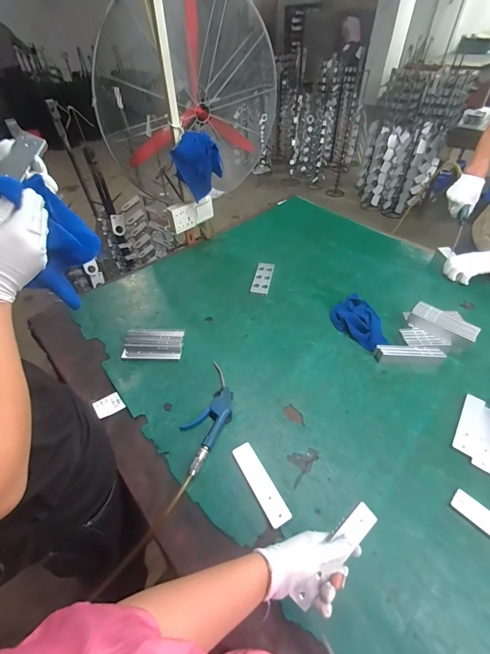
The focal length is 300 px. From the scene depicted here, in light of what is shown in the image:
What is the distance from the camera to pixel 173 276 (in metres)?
1.052

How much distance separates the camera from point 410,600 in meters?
0.461

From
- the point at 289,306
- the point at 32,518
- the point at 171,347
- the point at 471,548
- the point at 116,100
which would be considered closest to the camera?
the point at 32,518

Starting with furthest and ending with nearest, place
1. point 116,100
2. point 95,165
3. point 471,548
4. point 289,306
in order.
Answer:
point 116,100 → point 95,165 → point 289,306 → point 471,548

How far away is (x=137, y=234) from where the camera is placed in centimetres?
166.4

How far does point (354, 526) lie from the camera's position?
0.424 meters

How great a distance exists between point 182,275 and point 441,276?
877mm

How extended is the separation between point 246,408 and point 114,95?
5.742ft

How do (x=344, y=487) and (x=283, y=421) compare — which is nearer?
(x=344, y=487)

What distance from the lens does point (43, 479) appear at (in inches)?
16.71

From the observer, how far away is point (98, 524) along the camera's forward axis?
54.3 cm

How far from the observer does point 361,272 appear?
1045 millimetres

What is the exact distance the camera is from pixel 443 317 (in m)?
0.774

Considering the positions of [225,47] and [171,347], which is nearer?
[171,347]

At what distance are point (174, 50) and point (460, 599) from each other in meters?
1.590

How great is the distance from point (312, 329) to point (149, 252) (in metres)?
1.286

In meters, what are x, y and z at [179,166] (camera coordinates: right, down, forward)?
(-0.204, -0.498, 0.929)

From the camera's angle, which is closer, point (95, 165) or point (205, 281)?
point (205, 281)

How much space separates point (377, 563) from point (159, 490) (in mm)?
402

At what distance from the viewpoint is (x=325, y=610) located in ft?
1.277

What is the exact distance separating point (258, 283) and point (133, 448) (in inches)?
24.43

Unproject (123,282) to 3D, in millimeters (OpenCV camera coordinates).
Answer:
(-425, -157, 1048)

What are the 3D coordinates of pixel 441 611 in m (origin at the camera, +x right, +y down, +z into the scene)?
(0.297, 0.430, 0.452)
